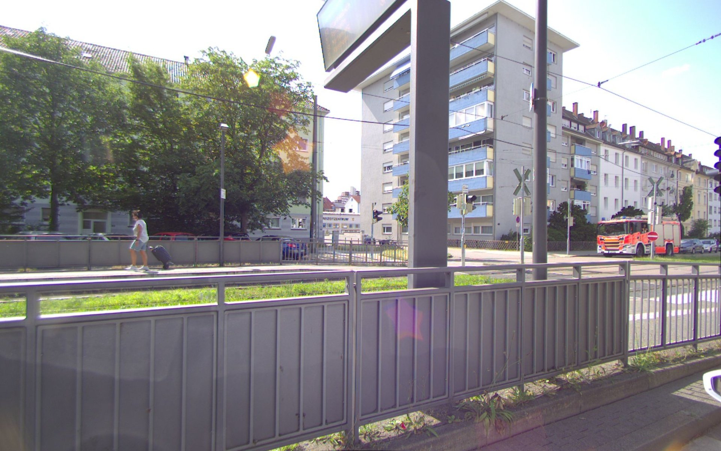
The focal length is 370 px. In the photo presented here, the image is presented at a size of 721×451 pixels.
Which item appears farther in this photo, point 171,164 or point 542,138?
point 171,164

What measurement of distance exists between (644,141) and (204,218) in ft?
270

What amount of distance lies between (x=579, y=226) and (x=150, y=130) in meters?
38.2

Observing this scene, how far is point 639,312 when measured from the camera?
614 cm

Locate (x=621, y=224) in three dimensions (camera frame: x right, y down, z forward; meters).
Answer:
(20.40, -0.28, 29.22)

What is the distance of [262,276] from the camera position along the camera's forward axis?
10.8m

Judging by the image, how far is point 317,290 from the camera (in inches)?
351

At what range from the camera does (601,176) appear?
52289 mm

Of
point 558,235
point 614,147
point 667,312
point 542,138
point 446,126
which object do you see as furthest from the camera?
point 614,147

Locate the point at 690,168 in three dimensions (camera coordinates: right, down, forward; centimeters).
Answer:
(6496, -1129, 7352)

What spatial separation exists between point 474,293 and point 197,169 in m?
16.5

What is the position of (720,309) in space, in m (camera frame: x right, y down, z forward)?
(4.42, 0.96, 4.57)

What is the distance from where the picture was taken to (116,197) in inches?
768

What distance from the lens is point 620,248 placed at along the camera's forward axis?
27.9 m

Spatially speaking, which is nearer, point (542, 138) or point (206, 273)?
point (542, 138)

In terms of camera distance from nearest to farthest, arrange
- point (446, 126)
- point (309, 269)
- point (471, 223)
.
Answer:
point (446, 126) < point (309, 269) < point (471, 223)

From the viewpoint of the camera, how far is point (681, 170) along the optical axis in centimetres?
7047

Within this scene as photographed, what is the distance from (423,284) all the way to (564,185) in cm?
4394

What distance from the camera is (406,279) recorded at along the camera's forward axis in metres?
10.8

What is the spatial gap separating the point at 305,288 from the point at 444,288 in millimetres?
3503

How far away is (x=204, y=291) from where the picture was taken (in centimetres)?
807

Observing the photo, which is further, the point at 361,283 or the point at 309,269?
the point at 309,269

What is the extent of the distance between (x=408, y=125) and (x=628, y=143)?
73588 millimetres
